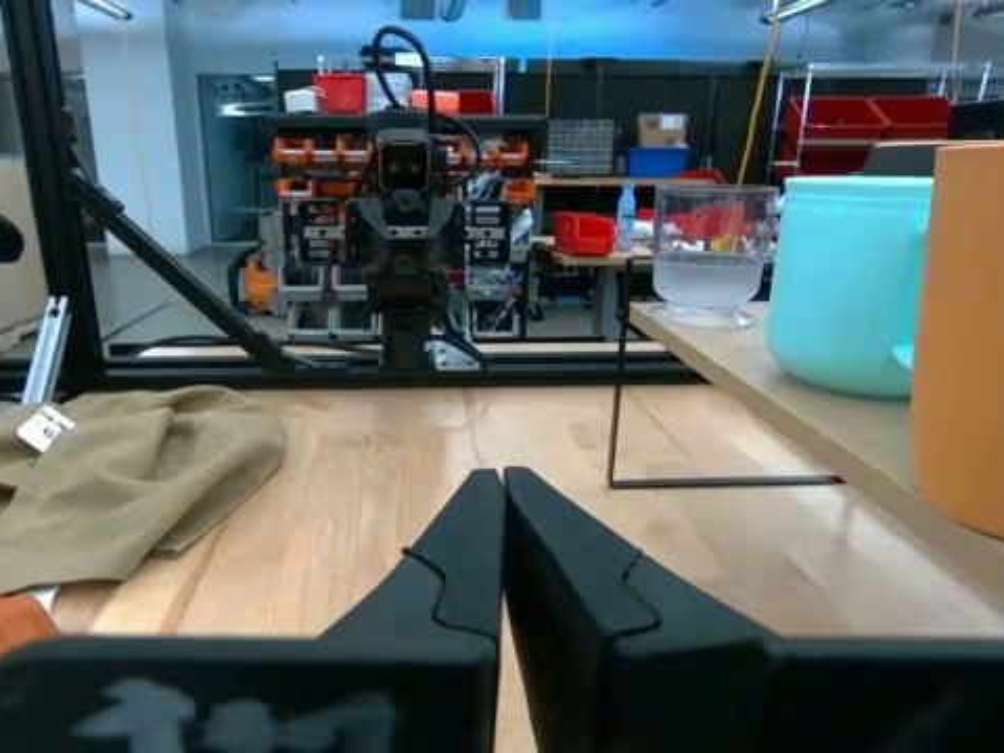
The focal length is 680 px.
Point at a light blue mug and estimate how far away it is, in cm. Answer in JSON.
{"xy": [850, 262], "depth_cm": 27.5}
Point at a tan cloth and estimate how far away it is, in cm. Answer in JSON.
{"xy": [166, 457], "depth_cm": 54.6}
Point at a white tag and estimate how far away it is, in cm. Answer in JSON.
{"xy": [40, 429], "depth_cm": 57.9}
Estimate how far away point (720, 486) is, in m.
0.535
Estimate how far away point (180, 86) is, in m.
5.105
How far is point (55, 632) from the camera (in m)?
0.356
